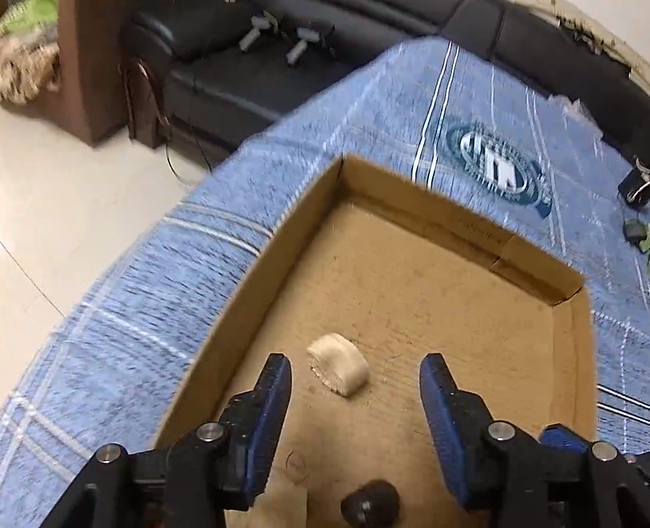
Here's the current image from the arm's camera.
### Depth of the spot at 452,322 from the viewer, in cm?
About 21 centimetres from the camera.

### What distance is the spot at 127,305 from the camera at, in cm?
Close to 17 centimetres.

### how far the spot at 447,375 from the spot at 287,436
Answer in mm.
My estimate is 87 millimetres.

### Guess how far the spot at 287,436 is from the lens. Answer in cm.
The depth is 15 centimetres.

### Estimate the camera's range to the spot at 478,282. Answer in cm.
Roughly 23 centimetres.

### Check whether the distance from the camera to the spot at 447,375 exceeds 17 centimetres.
No.

